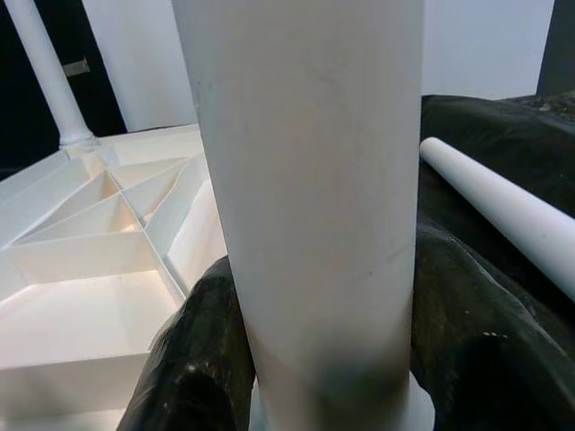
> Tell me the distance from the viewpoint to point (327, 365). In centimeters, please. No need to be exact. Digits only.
6
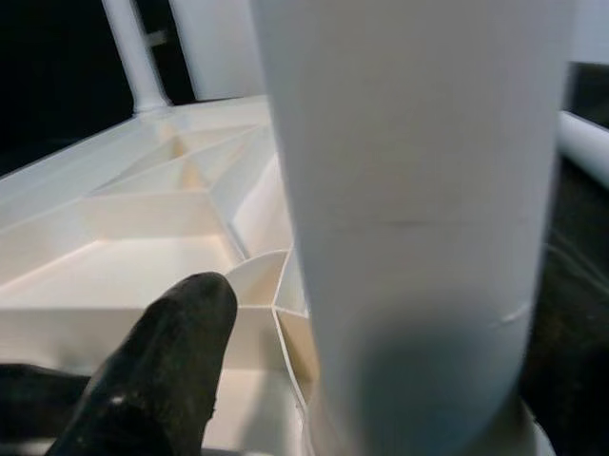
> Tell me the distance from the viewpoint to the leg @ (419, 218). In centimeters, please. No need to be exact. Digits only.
5
